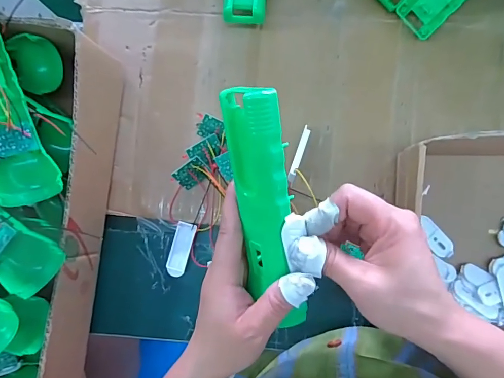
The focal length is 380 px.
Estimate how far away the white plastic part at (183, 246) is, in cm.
40.5
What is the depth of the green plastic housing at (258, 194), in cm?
24.7
